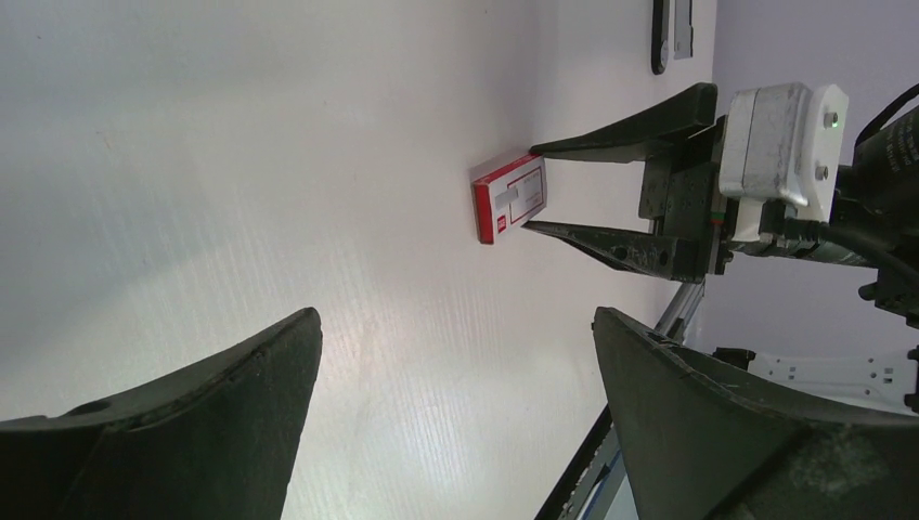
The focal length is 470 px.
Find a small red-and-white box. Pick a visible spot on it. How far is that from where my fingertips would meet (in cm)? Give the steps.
Where the fingertips would meet: pixel (456, 318), depth ≈ 14.9 cm
Small red-and-white box: pixel (508, 183), depth ≈ 29.1 cm
Ahead = object depth − fingertip depth = 29.1 − 14.9 = 14.2 cm
Right of the fingertips ≈ 3.0 cm
Down from the fingertips ≈ -6.7 cm
Straight-line distance = √(ahead² + right² + down²) = √(14.2² + 3.0² + (-6.7)²) = 16.0 cm
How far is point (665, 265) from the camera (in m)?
0.239
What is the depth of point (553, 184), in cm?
36.0
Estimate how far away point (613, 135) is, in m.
0.273
